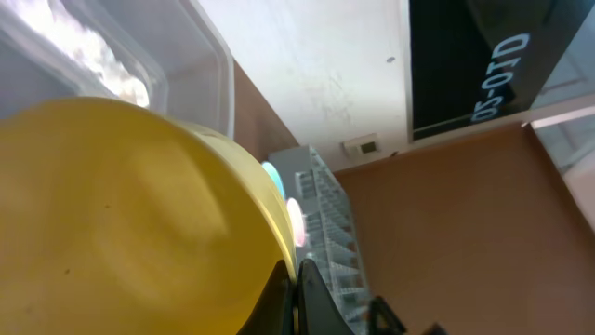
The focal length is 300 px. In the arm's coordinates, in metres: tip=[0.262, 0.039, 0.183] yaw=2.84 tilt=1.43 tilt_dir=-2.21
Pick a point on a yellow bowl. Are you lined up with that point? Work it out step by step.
Yellow bowl: at (122, 205)
Going straight down, the gripper lands at: (91, 308)
Gap right in the picture ≈ -0.017 m (as if seen from straight overhead; perspective puts the point's pixel right of the landing spot)
Gap up in the picture ≈ 0.035 m
Picture right, in the arm's axes = (cos(yaw), sin(yaw)) = (cos(2.84), sin(2.84)) = (-0.955, 0.297)
Picture up, in the arm's axes = (-sin(yaw), cos(yaw)) = (-0.297, -0.955)
Move = gap right · picture right + gap up · picture up = -0.017 · (-0.955, 0.297) + 0.035 · (-0.297, -0.955) = (0.006, -0.038) m
New position = tip + move = (0.262, 0.039) + (0.006, -0.038) = (0.268, 0.001) m
Length of the move = √(0.006² + (-0.038)²) = 0.038 m
Lined up (within 0.02 m)? 0.038 ≥ 0.02, so no
